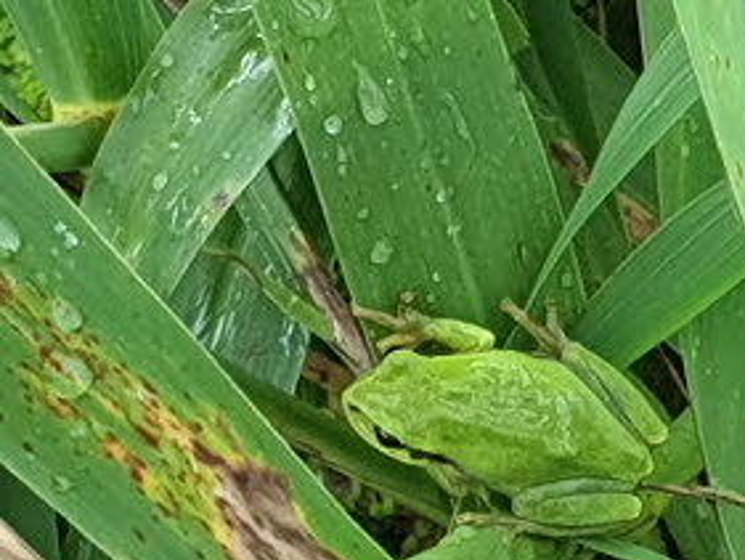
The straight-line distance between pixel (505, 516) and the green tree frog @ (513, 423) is 11 millimeters.
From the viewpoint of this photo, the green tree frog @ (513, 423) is 311 millimeters away.
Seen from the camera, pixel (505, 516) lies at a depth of 311 millimeters.
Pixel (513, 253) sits 320 millimeters from the camera.
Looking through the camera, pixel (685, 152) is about 322 millimeters away.
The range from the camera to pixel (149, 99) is 327 millimeters.
